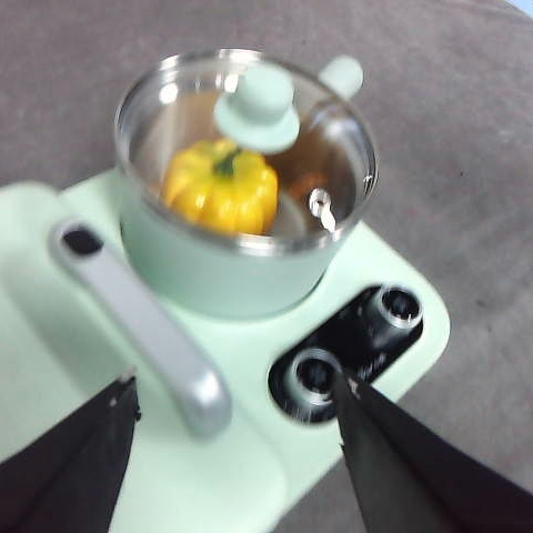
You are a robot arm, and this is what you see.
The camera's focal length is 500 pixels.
Gripper fingertips to the lid at (x=223, y=100), straight line: more than 50 cm? no
To move the lid at (x=223, y=100) onto the spot where the small mint-green knob at (x=255, y=116) is, which way and how far in camera left/right, up/down and forward/back? Round it. right by 2 cm, down by 1 cm and back by 2 cm
